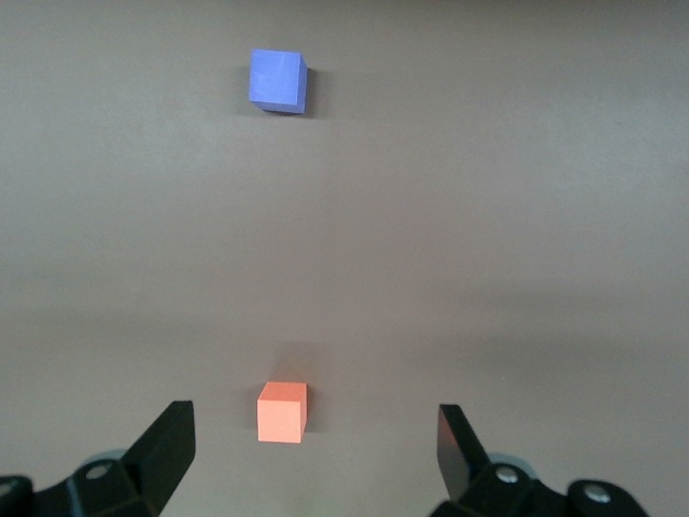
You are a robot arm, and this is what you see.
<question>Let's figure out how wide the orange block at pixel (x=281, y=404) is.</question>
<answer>0.067m</answer>
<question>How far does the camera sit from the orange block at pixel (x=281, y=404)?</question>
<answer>0.576m</answer>
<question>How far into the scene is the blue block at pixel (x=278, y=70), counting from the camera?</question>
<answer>0.499m</answer>
